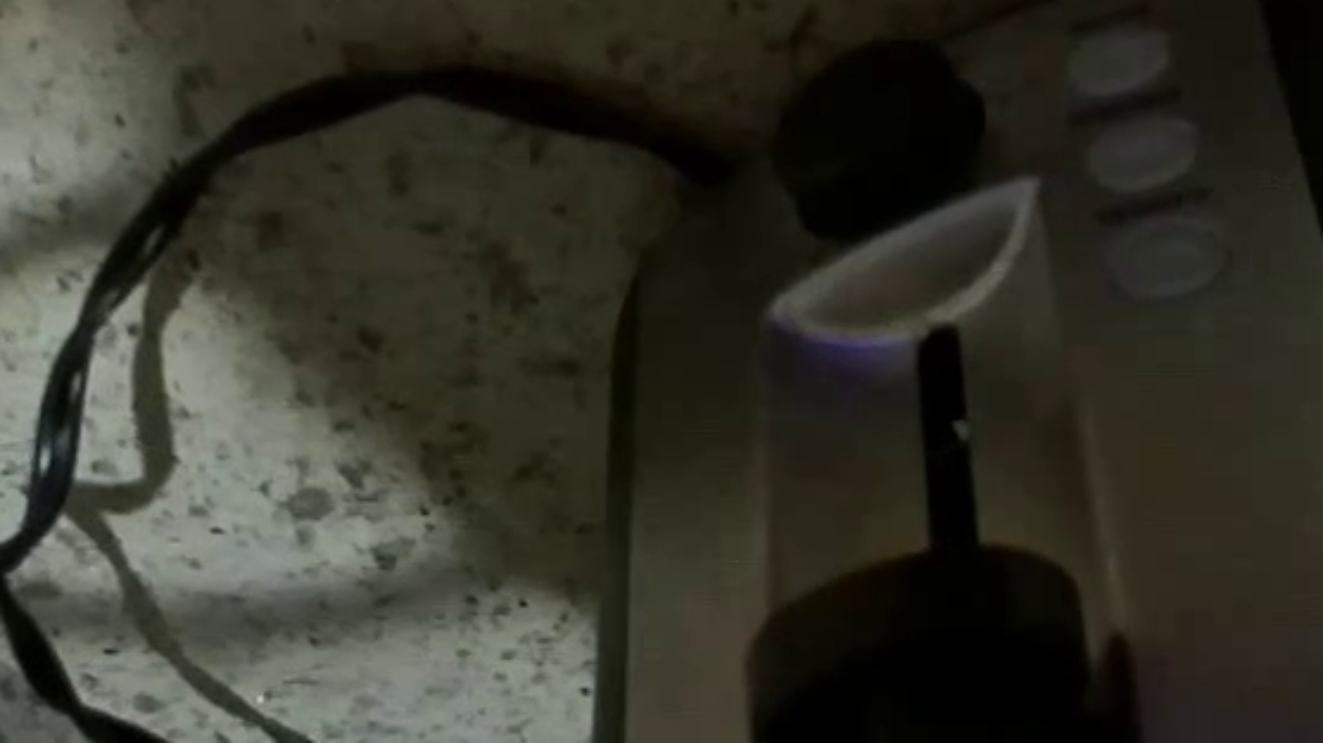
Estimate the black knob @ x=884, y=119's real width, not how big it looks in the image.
3 centimetres

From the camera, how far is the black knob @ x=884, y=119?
23 centimetres

